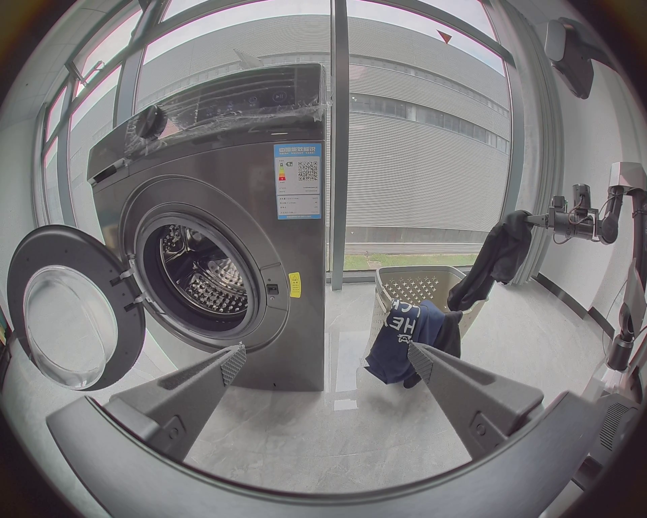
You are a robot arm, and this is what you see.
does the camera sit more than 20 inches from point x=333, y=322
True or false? true
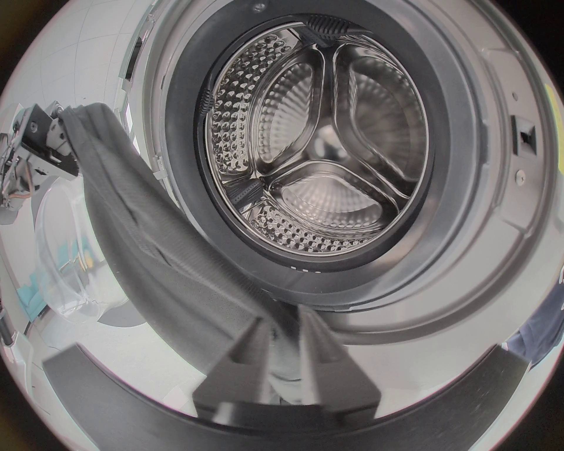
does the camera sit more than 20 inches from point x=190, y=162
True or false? false
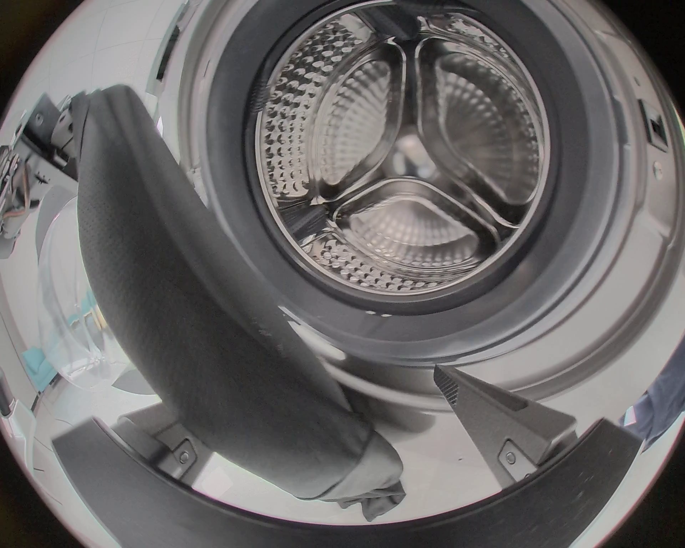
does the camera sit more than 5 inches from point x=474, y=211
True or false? true
